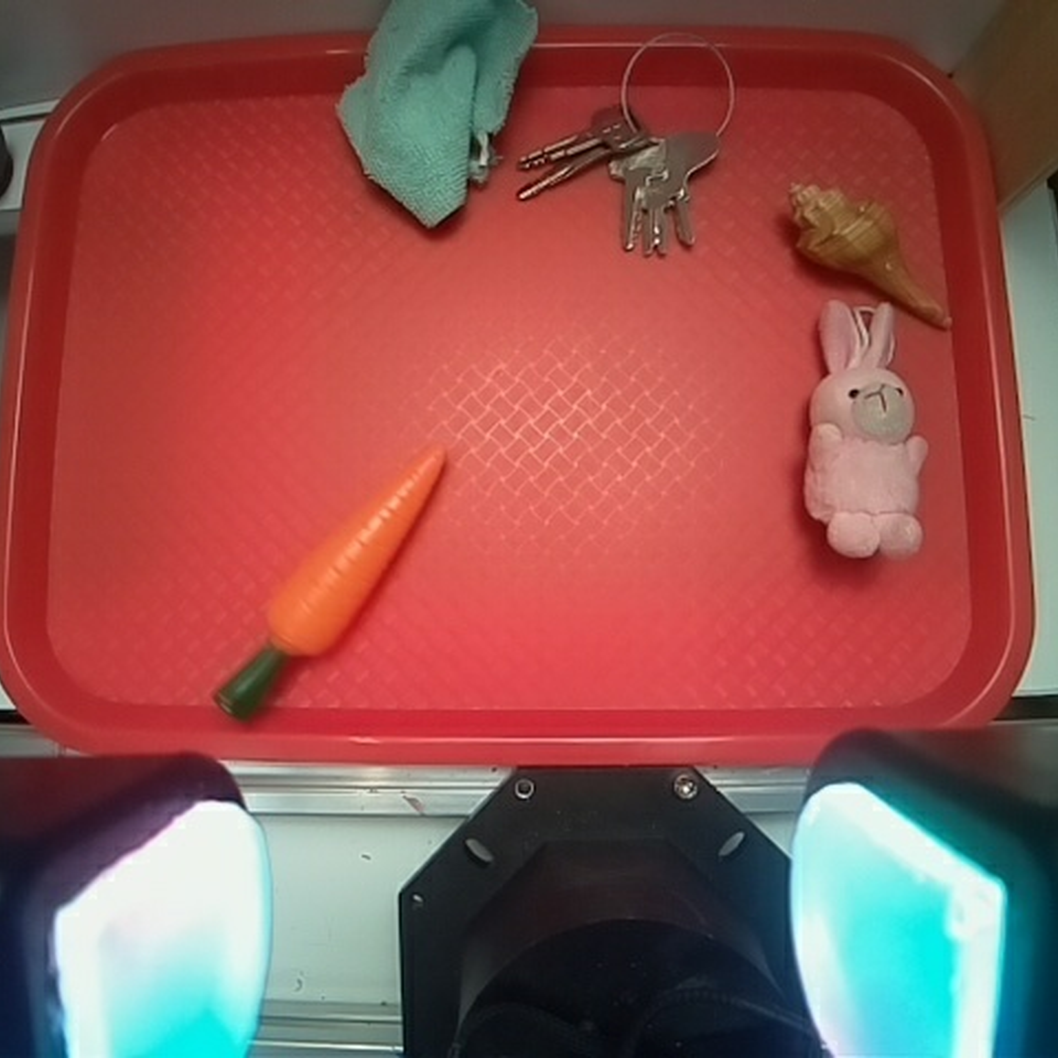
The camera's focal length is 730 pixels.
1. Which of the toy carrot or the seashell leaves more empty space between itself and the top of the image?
the toy carrot
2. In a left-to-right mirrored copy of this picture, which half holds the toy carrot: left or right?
right
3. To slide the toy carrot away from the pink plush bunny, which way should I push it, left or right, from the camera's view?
left
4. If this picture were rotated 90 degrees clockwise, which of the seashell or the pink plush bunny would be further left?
the pink plush bunny
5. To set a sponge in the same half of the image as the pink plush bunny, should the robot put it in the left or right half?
right
